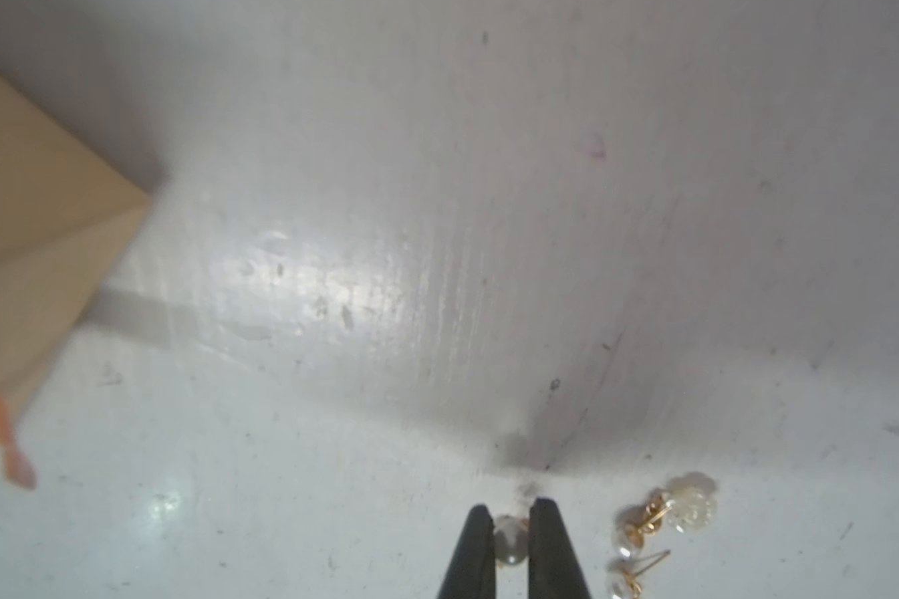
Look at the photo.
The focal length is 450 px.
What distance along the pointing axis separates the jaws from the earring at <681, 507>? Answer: 1.0 centimeters
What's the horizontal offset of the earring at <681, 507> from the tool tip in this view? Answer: Right: 4.6 centimeters
